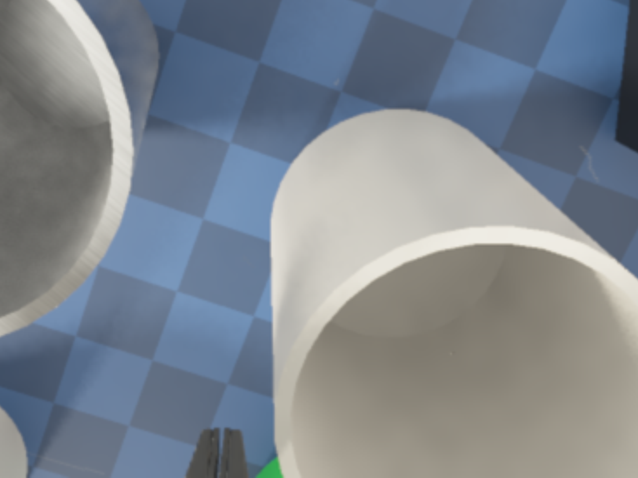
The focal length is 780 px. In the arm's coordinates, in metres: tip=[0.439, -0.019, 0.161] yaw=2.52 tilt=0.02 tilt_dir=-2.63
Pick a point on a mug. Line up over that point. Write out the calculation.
Mug: at (456, 320)
Spot straight below the gripper: (237, 270)
Offset right in the image ≈ 0.069 m
Offset up in the image ≈ -0.014 m
Image right, in the arm's axes = (cos(yaw), sin(yaw)) = (cos(2.52), sin(2.52)) = (-0.813, 0.582)
Image up, in the arm's axes = (-sin(yaw), cos(yaw)) = (-0.582, -0.813)
Move = offset right × image right + offset up × image up = 0.069 × (-0.813, 0.582) + (-0.014) × (-0.582, -0.813) = (-0.048, 0.052) m
Target = tip + move = (0.439, -0.019) + (-0.048, 0.052) = (0.391, 0.033) m
Length of the move = √((-0.048)² + 0.052²) = 0.071 m
Lined up before moving (within 0.02 m)? 0.071 ≥ 0.02, so no
